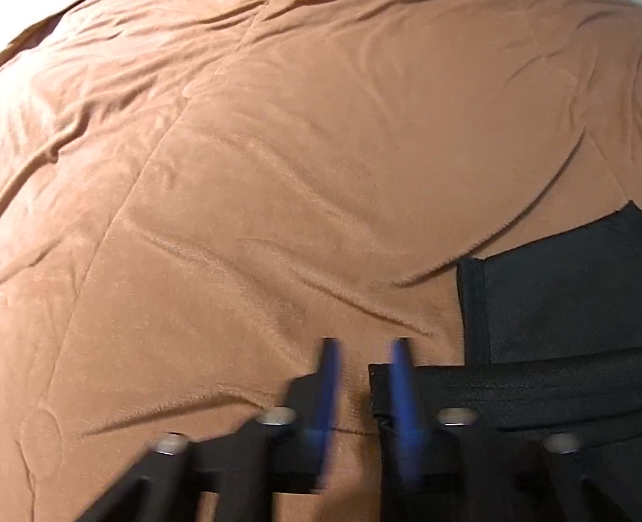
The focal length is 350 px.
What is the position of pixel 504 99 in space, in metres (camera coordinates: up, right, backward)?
(0.130, 0.145, -0.233)

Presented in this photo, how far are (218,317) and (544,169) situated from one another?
218 mm

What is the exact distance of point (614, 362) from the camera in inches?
4.48

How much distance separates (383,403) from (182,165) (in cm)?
21.9

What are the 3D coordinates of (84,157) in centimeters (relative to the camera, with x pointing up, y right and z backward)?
(10.1, -24.3, -28.7)

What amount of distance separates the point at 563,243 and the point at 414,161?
10.4cm

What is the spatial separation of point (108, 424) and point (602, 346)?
0.816ft

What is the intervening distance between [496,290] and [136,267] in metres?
0.204

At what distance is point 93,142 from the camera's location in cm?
29.7

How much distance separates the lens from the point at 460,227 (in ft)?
0.585

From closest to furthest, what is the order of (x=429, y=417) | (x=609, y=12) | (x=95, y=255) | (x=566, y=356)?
(x=429, y=417) < (x=566, y=356) < (x=95, y=255) < (x=609, y=12)

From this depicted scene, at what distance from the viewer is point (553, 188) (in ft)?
0.610

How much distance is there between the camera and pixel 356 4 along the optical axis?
351 millimetres

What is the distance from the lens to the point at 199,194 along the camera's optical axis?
225 millimetres

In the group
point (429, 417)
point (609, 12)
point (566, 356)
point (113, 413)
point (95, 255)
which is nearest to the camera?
point (429, 417)

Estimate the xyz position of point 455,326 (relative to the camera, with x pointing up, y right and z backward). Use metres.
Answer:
(-0.030, 0.061, -0.151)

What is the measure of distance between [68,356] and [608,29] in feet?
2.220

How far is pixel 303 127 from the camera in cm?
24.3

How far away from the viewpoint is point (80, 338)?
17.8 cm

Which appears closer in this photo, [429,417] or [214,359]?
[429,417]

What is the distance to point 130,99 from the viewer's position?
326 millimetres

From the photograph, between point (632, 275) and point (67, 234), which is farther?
point (67, 234)

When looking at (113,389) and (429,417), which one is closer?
(429,417)
